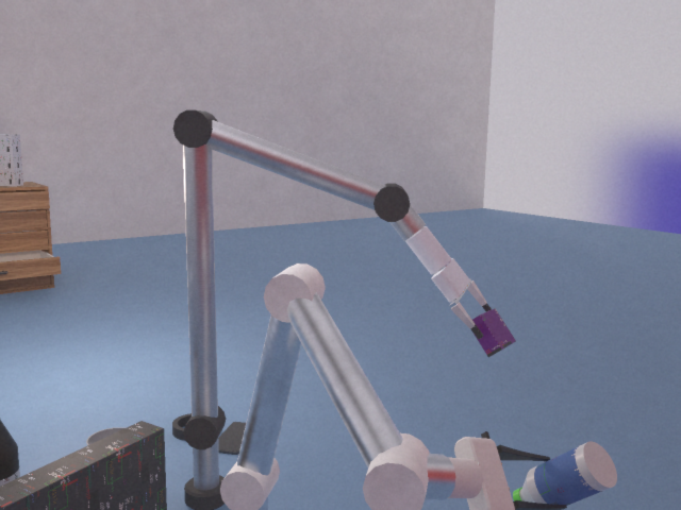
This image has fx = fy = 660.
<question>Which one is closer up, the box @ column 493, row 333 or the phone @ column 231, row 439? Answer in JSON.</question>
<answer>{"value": "box"}</answer>
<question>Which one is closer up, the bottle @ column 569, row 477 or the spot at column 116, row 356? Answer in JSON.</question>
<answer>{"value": "bottle @ column 569, row 477"}</answer>
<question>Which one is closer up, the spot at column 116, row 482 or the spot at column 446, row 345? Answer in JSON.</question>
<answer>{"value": "spot at column 116, row 482"}</answer>
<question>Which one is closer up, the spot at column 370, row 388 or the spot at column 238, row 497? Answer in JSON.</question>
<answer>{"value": "spot at column 370, row 388"}</answer>
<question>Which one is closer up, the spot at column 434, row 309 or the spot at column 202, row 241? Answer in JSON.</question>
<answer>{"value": "spot at column 202, row 241"}</answer>
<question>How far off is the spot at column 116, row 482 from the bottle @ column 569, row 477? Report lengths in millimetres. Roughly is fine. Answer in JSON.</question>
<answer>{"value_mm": 700}</answer>
